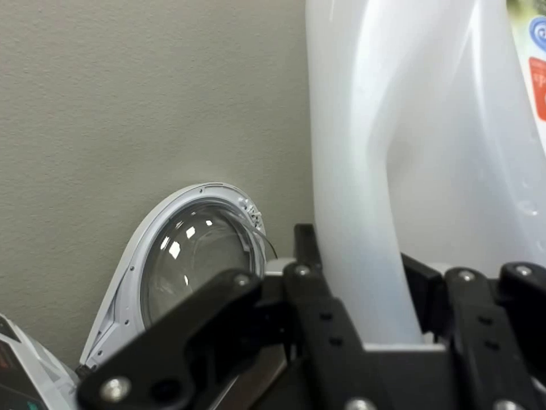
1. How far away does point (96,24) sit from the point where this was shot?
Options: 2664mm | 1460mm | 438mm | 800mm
800mm
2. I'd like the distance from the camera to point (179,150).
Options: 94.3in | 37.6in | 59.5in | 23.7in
37.6in
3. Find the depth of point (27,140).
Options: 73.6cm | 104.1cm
73.6cm
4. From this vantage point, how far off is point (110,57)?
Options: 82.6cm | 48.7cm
82.6cm
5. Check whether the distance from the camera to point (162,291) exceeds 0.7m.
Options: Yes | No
Yes
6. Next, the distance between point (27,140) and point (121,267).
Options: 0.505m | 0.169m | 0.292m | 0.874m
0.292m
